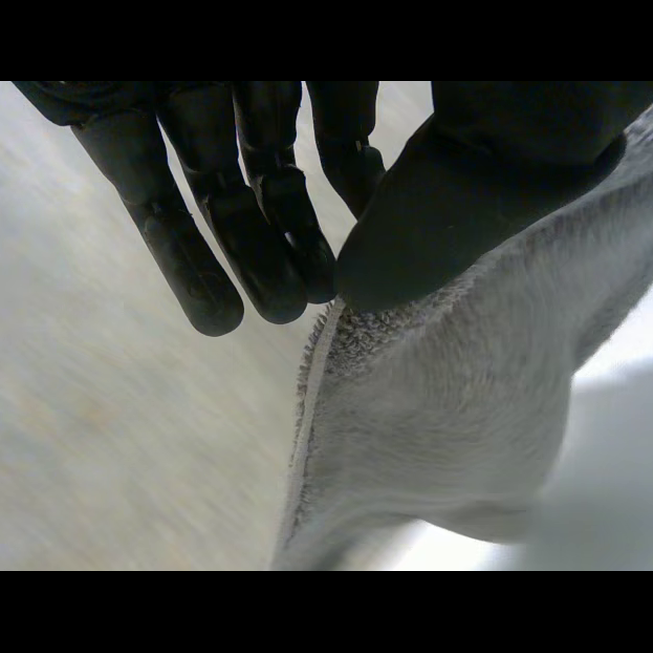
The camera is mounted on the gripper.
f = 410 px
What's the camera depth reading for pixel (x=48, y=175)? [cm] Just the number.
60
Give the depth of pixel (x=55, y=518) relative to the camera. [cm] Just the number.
49
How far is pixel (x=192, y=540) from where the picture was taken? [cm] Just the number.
52
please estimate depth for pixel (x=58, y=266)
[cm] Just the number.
57
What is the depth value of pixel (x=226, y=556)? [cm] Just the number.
52
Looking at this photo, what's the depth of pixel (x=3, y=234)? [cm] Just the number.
56
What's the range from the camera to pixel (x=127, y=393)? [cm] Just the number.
55
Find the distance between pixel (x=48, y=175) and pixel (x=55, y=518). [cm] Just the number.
47
